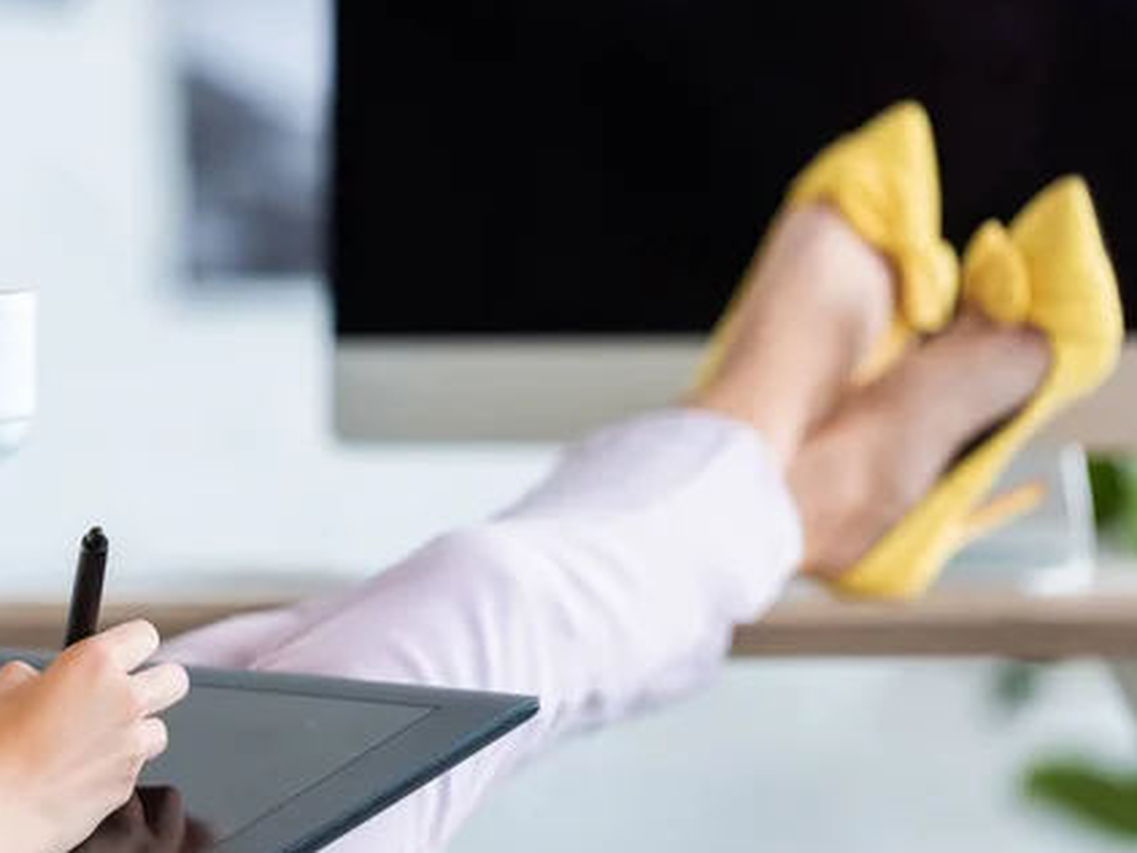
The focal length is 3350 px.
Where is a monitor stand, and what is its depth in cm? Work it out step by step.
Pixel: (1038, 533)
Edges: (997, 587), (1084, 449)
Apparent span = sqrt((1084 - 997)^2 + (587 - 449)^2) = 163 px
Real span: about 9.9 cm
Depth = focal length * real span / apparent span = 3350 * 9.9 / 163 = 203.5 cm
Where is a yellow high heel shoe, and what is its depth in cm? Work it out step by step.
Pixel: (1084, 354)
Edges: (911, 597), (1089, 193)
Apparent span = sqrt((1089 - 911)^2 + (597 - 193)^2) = 441 px
Real span: about 25.9 cm
Depth = focal length * real span / apparent span = 3350 * 25.9 / 441 = 196.7 cm
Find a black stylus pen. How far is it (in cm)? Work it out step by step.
Pixel: (87, 589)
Edges: (76, 643), (98, 530)
Apparent span = sqrt((98 - 76)^2 + (643 - 530)^2) = 115 px
Real span: about 4.5 cm
Depth = focal length * real span / apparent span = 3350 * 4.5 / 115 = 131.1 cm
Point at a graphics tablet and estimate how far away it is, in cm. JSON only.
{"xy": [187, 800], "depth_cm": 135.4}
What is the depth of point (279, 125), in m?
2.56
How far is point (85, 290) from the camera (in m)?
2.54
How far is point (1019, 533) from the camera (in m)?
2.05
